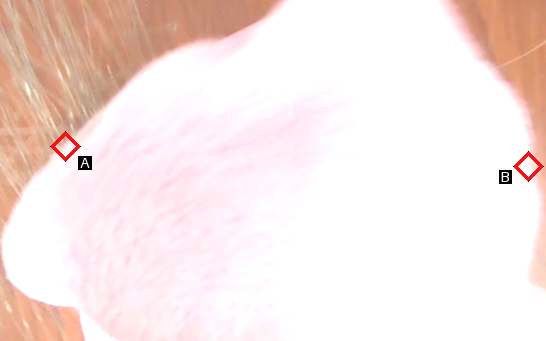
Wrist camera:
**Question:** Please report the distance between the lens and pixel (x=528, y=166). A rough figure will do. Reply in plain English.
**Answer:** Somewhere near 13 centimeters.

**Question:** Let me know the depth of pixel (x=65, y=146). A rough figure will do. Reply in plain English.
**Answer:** Close to 13 centimeters.

